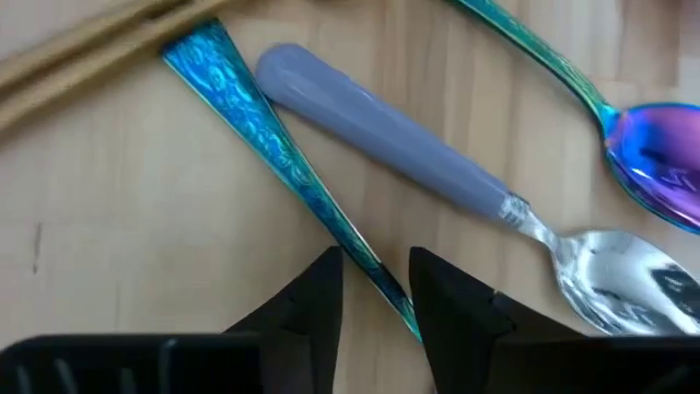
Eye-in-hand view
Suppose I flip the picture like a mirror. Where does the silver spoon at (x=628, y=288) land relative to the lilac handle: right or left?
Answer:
Left
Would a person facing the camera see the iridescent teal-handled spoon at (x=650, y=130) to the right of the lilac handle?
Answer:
No
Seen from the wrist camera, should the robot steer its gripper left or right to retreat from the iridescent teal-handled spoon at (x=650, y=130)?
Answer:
Left
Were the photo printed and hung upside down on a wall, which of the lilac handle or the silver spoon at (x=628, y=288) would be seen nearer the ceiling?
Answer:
The silver spoon
